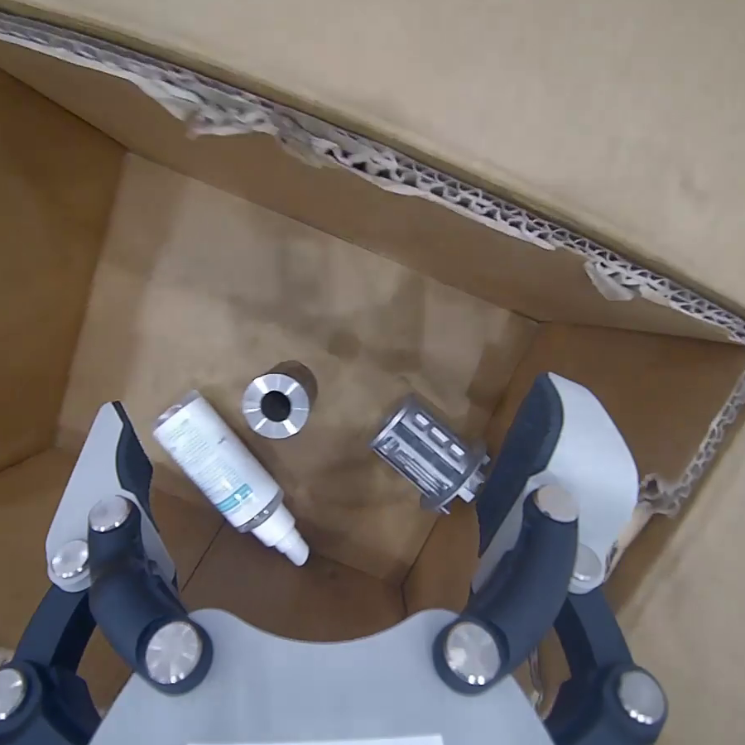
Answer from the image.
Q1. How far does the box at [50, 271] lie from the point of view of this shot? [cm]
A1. Around 23.6 cm.

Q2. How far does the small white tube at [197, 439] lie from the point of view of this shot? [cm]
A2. Around 25.5 cm.

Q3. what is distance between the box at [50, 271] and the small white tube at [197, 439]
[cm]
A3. My estimate is 13.3 cm.

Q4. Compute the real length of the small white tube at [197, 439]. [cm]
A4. Looks like 13.8 cm.

